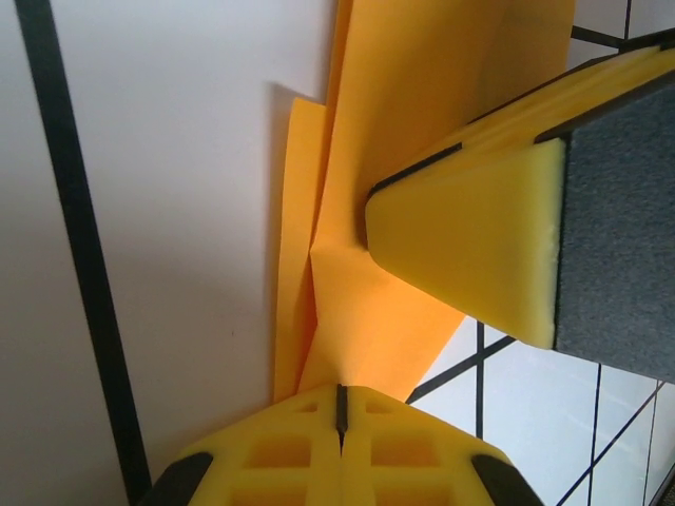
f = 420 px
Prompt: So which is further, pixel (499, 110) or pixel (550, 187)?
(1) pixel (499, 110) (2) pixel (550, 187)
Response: (1) pixel (499, 110)

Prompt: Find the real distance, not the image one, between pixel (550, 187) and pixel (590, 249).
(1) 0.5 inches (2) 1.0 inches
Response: (1) 0.5 inches

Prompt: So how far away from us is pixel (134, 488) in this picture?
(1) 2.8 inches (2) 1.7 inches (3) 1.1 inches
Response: (1) 2.8 inches

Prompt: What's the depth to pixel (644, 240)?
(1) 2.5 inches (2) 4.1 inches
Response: (1) 2.5 inches

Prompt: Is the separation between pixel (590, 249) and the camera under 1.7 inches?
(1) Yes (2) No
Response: (2) No

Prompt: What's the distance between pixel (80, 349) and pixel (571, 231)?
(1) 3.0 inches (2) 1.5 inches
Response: (1) 3.0 inches

